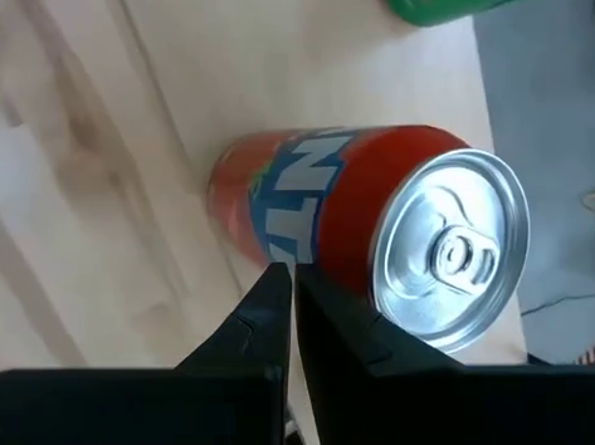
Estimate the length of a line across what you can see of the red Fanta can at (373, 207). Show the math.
True size ≈ 12.6 cm
Endpoints: (236, 142), (520, 277)
Size in the image = √((520 - 236)² + (277 - 142)²) = 314 px
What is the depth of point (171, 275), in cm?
35.6
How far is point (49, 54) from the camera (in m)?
0.292
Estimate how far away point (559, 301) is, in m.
2.008
